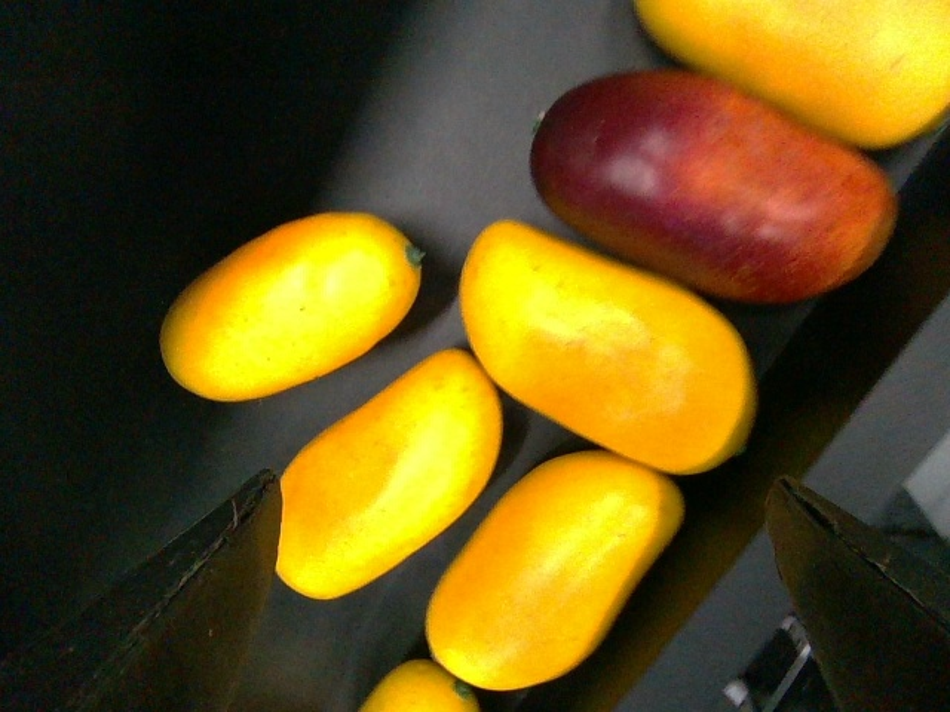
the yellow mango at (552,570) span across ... 0.061 meters.
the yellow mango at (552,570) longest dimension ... 0.107 meters.
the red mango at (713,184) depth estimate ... 0.174 meters.
